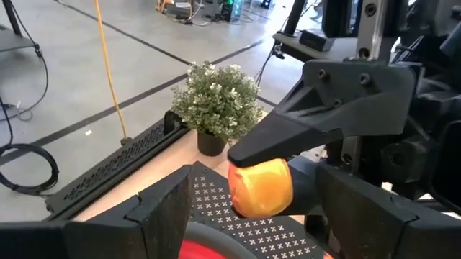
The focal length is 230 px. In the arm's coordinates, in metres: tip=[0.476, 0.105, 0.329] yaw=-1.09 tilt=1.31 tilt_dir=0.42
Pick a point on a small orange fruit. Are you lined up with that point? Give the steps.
Small orange fruit: at (261, 188)
Spot straight below the gripper: (253, 172)
Offset right in the picture ~ -0.001 m
Offset up in the picture ~ -0.015 m
Picture right, in the arm's axes = (cos(yaw), sin(yaw)) = (cos(-1.09), sin(-1.09)) = (0.462, -0.887)
Picture up, in the arm's axes = (-sin(yaw), cos(yaw)) = (0.887, 0.462)
Move = offset right * picture right + offset up * picture up = -0.001 * (0.462, -0.887) + (-0.015) * (0.887, 0.462) = (-0.014, -0.006) m
Goal = tip + move = (0.476, 0.105) + (-0.014, -0.006) = (0.462, 0.099) m
Length of the move = sqrt((-0.014)**2 + (-0.006)**2) = 0.015 m
Lined up (within 0.02 m)? 0.015 < 0.02, so yes
